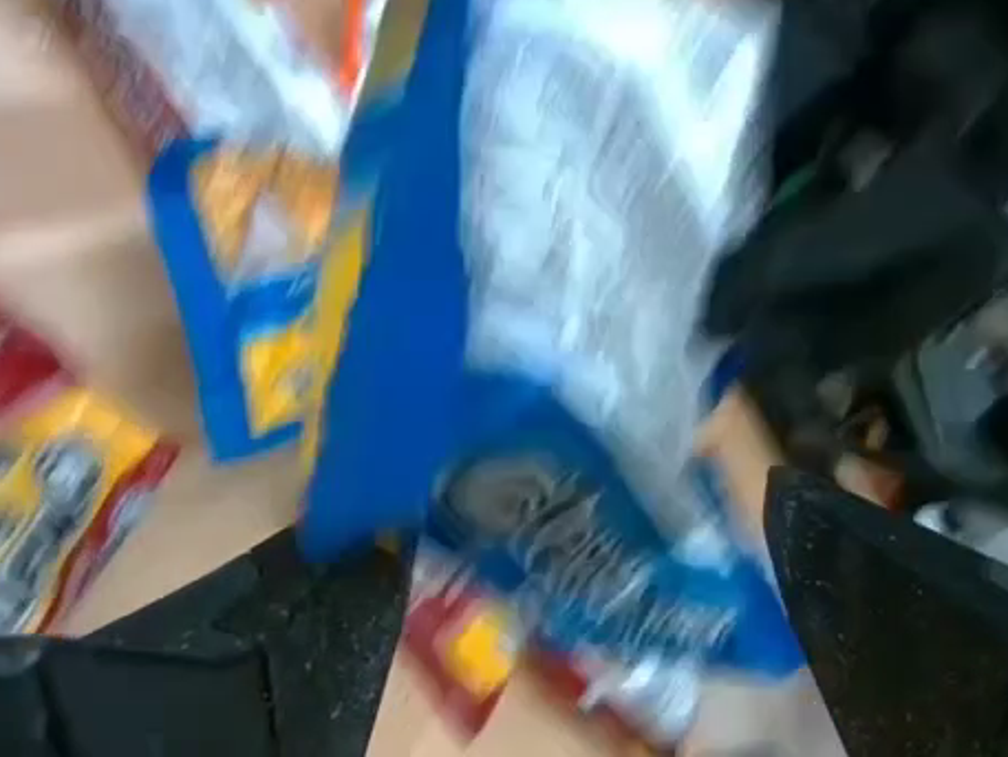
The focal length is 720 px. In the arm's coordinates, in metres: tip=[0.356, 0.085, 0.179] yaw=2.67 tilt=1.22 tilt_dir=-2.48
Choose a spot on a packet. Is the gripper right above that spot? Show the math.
Packet: at (539, 340)
Going straight down, the gripper lands at: (83, 691)
Error right in the picture ≈ -0.030 m (measured in the arm's xy plane; from this camera angle, the point appears right of the landing spot)
Error up in the picture ≈ 0.003 m
Picture right, in the arm's axes = (cos(yaw), sin(yaw)) = (cos(2.67), sin(2.67)) = (-0.891, 0.454)
Picture up, in the arm's axes = (-sin(yaw), cos(yaw)) = (-0.454, -0.891)
Move = error right × picture right + error up × picture up = -0.030 × (-0.891, 0.454) + 0.003 × (-0.454, -0.891) = (0.025, -0.016) m
Goal = tip + move = (0.356, 0.085) + (0.025, -0.016) = (0.381, 0.069) m
Distance to move = √(0.025² + (-0.016)²) = 0.030 m
Lined up (within 0.02 m)? 0.030 ≥ 0.02, so no
